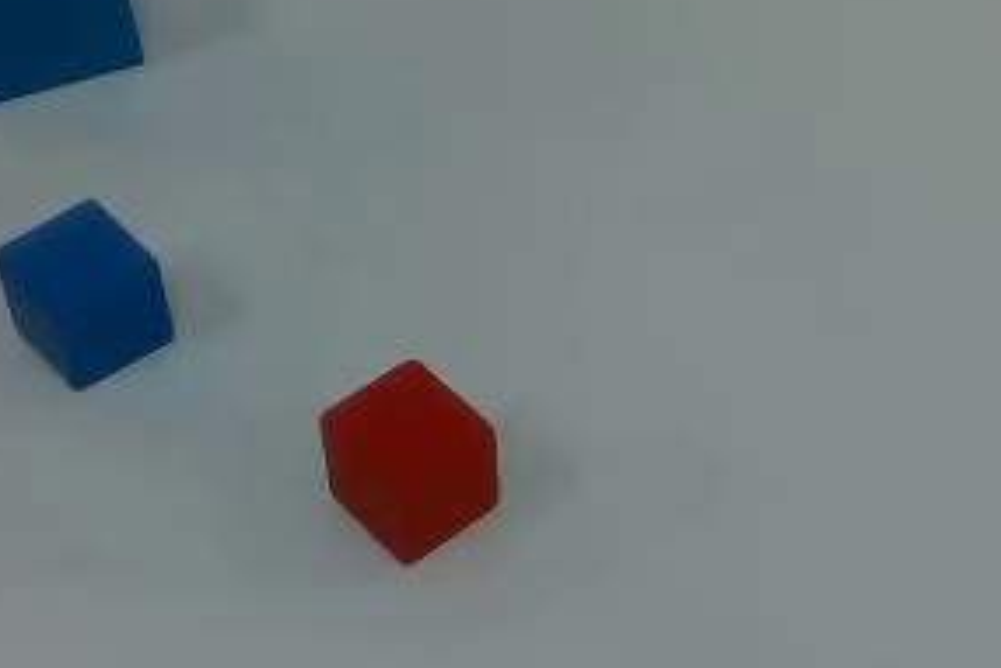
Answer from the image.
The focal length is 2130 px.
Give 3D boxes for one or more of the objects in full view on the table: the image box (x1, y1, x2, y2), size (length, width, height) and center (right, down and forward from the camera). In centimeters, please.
red cube: [318, 360, 500, 563], [3.1, 3.1, 2.9], [-2.1, 3.2, 48.6] cm

